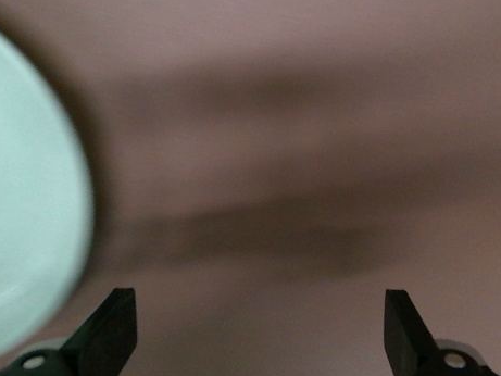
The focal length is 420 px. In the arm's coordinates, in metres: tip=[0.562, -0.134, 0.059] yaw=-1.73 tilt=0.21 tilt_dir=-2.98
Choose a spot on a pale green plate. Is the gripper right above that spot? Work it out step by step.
Pale green plate: at (13, 173)
Going straight down, the gripper lands at: (260, 220)
Error right in the picture ≈ -0.120 m
Error up in the picture ≈ 0.034 m
Picture right, in the arm's axes = (cos(yaw), sin(yaw)) = (cos(-1.73), sin(-1.73)) = (-0.159, -0.987)
Picture up, in the arm's axes = (-sin(yaw), cos(yaw)) = (0.987, -0.159)
Move = error right * picture right + error up * picture up = -0.120 * (-0.159, -0.987) + 0.034 * (0.987, -0.159) = (0.053, 0.113) m
Target = tip + move = (0.562, -0.134) + (0.053, 0.113) = (0.615, -0.021) m
Distance to move = sqrt(0.053^2 + 0.113^2) = 0.125 m
Lined up (within 0.02 m)? 0.125 >= 0.02, so no
